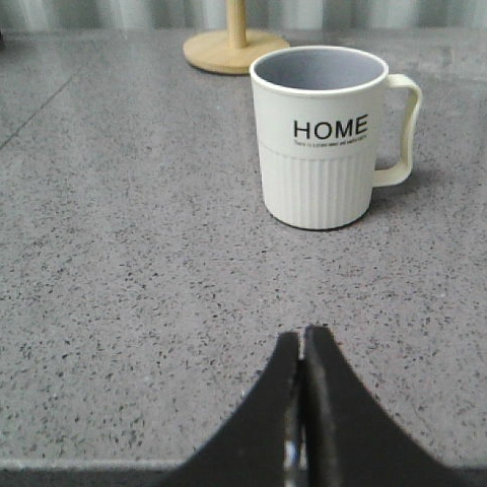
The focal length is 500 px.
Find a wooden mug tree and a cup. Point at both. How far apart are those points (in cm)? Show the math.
Wooden mug tree: at (228, 51), depth ≈ 57.9 cm
Cup: at (319, 95), depth ≈ 26.7 cm
Offset across the image ≈ 16.5 cm
Depth offset = 57.9 − 26.7 = 31.2 cm
Distance = √(offset across the image² + depth offset²) = √(16.5² + 31.2²) = 35.3 cm
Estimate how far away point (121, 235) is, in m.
0.323
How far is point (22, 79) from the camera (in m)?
0.544
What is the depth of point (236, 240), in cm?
32.0
